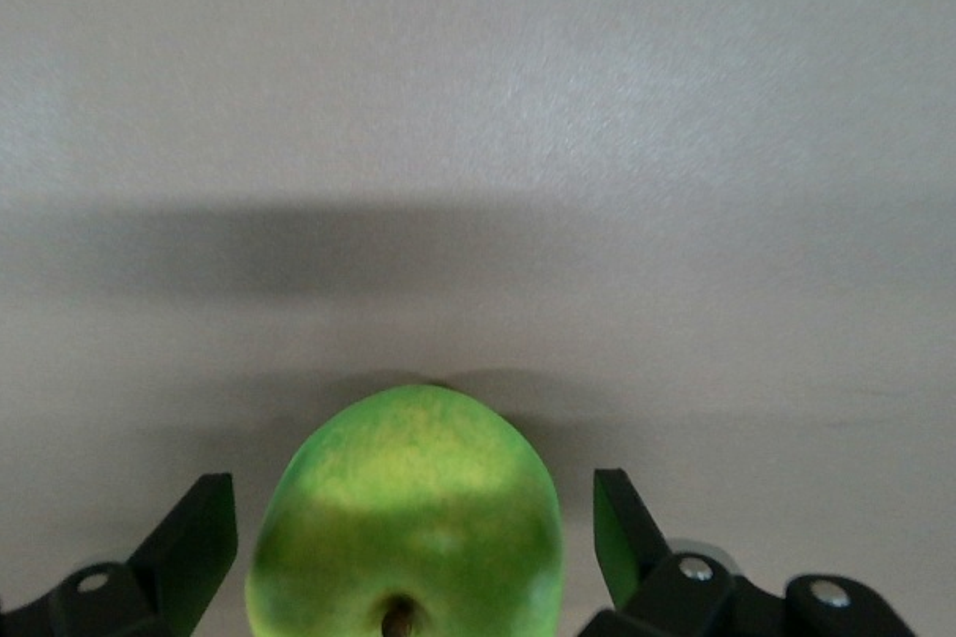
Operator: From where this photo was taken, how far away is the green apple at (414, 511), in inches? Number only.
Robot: 5.2
